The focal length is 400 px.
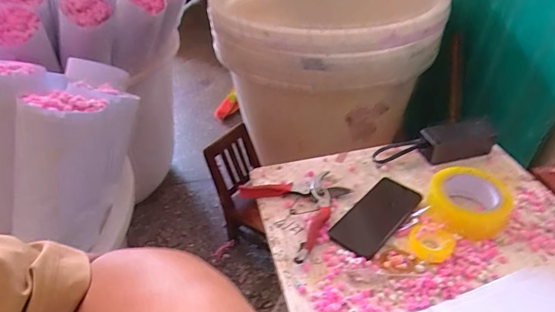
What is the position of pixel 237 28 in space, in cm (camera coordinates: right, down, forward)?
(-10.8, -34.7, 107.9)

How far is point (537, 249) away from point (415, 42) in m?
0.646

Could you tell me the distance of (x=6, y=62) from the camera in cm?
61.0

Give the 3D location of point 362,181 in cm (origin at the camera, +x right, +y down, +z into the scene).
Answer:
(15.0, 4.4, 69.9)

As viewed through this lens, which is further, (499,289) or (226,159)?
(226,159)

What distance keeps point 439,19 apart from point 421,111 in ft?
1.680

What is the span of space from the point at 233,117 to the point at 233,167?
729 millimetres

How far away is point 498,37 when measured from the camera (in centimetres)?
118.0

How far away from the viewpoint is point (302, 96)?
111.7 centimetres

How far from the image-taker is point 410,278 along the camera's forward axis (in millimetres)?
527

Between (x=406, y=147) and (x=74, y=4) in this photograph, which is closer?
(x=406, y=147)

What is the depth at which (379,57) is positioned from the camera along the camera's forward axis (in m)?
1.035

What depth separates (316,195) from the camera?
2.134 feet

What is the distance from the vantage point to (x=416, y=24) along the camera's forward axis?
104.6 cm

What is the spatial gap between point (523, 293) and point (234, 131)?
3.013ft

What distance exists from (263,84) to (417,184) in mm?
570

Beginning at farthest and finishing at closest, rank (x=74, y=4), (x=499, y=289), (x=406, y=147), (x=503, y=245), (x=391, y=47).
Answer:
1. (x=391, y=47)
2. (x=74, y=4)
3. (x=406, y=147)
4. (x=503, y=245)
5. (x=499, y=289)

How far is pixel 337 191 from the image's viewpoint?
66.5 centimetres

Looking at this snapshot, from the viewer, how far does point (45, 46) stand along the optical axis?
2.863 ft

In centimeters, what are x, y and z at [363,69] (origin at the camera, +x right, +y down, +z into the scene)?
(22.7, -22.9, 104.8)

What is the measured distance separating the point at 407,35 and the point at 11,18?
93.9 centimetres

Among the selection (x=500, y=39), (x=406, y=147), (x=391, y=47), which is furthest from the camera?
(x=500, y=39)

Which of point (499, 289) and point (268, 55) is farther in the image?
point (268, 55)
